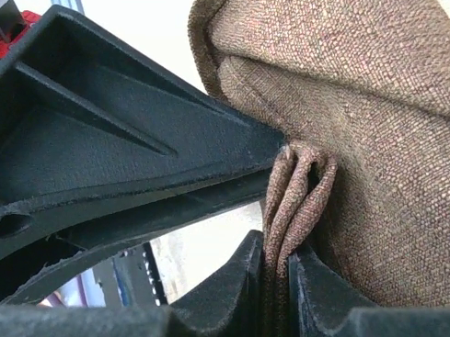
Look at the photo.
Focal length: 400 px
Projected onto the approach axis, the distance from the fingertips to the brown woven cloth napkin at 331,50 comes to 1.0 cm.
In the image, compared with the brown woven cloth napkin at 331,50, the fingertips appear lower.
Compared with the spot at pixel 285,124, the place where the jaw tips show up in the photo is lower.
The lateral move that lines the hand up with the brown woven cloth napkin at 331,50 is 1.5 cm to the right.
